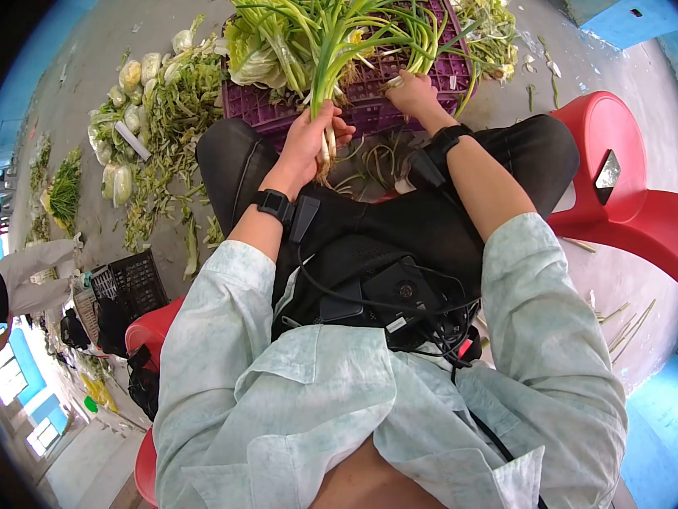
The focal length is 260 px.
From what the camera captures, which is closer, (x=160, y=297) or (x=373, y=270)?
(x=373, y=270)

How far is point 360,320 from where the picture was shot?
1.013 feet

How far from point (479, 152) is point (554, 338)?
23.4cm

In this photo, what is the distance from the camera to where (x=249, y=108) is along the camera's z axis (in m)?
0.524

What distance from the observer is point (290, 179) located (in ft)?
1.195

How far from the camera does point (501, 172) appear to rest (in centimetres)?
25.9

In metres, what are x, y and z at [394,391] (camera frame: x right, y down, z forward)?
(0.044, 0.111, 0.188)

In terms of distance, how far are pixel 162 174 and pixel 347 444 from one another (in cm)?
127.3

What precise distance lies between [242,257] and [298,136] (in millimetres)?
195

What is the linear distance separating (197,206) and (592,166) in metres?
1.377

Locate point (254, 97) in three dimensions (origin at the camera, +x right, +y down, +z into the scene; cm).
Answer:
(-20.7, -36.7, 50.9)

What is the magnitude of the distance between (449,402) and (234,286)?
0.259 metres

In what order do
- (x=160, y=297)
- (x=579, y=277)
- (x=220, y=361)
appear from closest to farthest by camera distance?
(x=220, y=361), (x=579, y=277), (x=160, y=297)

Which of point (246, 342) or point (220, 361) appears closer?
point (220, 361)

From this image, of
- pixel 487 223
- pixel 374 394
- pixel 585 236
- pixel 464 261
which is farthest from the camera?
pixel 585 236

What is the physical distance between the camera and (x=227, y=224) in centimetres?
42.4

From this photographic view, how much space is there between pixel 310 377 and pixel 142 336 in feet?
2.620

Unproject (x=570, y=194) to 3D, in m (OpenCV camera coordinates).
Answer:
(0.621, -0.169, 0.484)

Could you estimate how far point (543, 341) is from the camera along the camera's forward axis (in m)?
0.166

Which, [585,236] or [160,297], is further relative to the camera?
[160,297]

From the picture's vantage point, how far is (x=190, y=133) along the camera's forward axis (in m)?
0.865

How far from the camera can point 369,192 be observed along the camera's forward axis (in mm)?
889

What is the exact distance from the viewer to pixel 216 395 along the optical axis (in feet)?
0.692
